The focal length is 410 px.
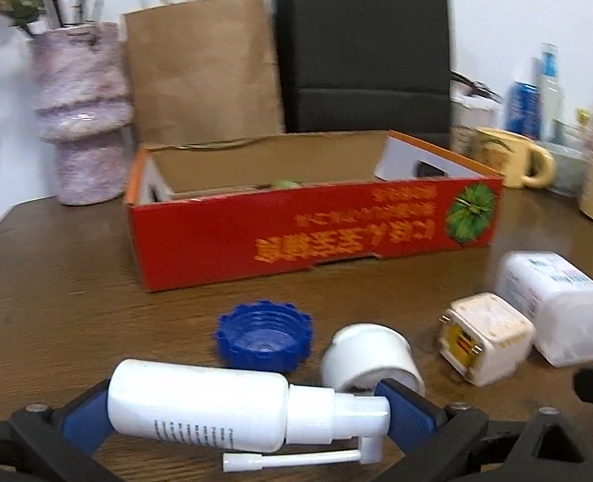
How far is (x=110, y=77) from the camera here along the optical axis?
17.76 inches

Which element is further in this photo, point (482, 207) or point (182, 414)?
point (482, 207)

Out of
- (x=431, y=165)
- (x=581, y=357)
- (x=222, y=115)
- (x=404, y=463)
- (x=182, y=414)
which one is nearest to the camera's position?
(x=404, y=463)

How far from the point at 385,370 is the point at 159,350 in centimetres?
14.2

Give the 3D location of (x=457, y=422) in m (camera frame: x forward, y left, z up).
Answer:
(0.089, -0.041, -0.043)

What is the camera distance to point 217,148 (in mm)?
487

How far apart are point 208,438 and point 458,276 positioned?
0.863 feet

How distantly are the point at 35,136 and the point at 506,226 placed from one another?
26.18 inches

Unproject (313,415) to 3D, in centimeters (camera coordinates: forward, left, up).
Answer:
(12.1, -0.6, -5.5)

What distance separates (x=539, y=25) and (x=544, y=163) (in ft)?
1.405

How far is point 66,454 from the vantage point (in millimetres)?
64

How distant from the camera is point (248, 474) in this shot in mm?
157

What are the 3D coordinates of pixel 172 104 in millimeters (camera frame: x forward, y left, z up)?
(529, 166, 192)

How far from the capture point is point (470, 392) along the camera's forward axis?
0.663ft

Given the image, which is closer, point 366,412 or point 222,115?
point 366,412

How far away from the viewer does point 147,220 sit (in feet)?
0.879

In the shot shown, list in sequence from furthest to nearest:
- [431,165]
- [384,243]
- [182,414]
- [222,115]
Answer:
[222,115] → [431,165] → [384,243] → [182,414]

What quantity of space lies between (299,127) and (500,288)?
0.358 metres

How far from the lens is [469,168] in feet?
1.300

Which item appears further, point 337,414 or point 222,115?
point 222,115

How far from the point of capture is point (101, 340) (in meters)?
0.241

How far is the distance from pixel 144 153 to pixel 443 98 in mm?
441

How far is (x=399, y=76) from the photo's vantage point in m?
0.552
